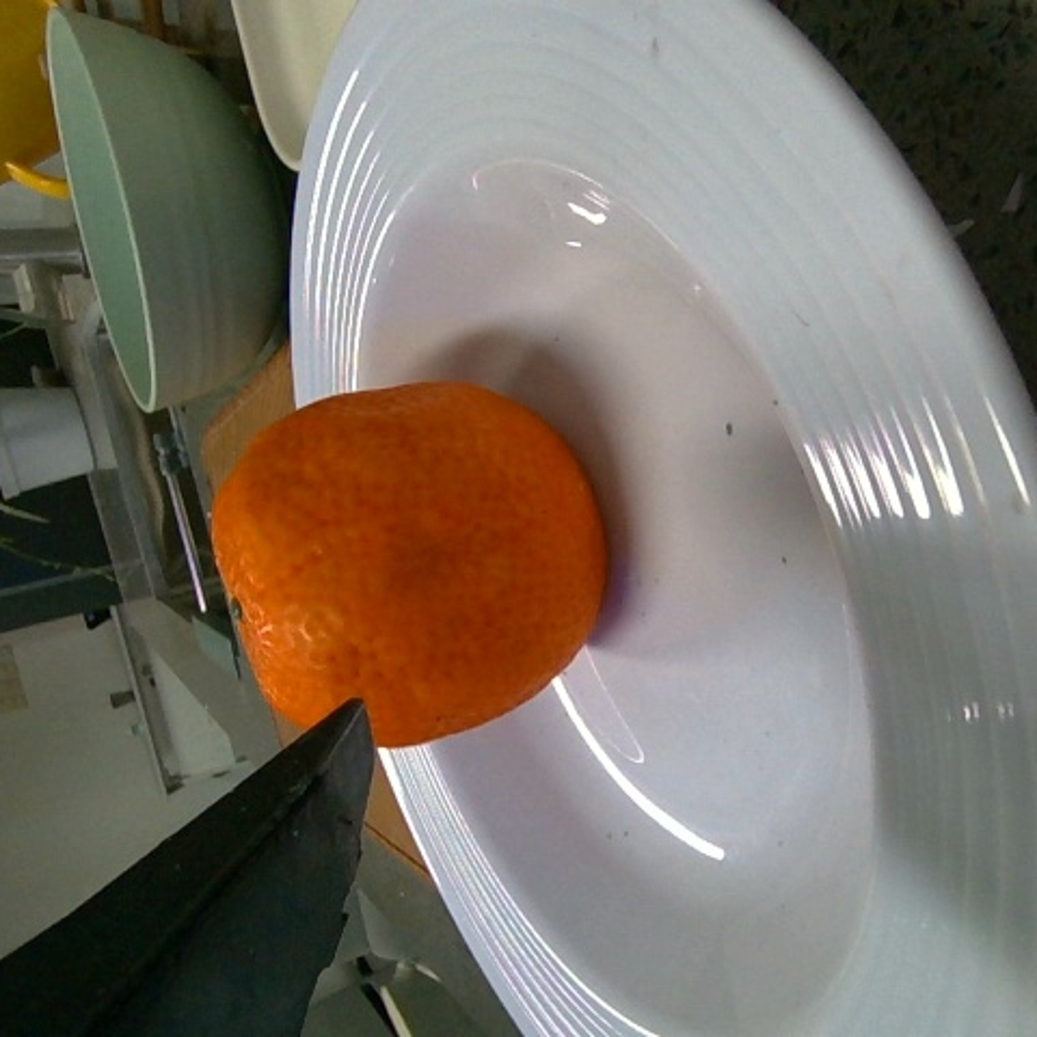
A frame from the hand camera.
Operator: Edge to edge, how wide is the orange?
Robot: Best guess: 6.4 centimeters.
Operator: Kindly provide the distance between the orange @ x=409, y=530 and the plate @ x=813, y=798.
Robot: The distance is about 7.7 centimeters.
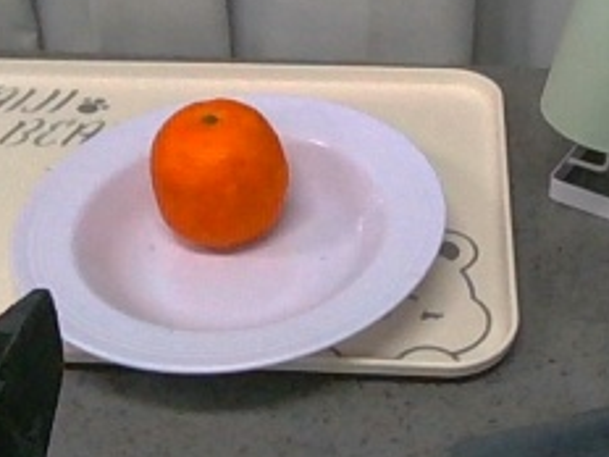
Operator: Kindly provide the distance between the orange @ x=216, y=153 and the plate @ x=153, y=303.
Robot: The distance is about 8.2 centimeters.
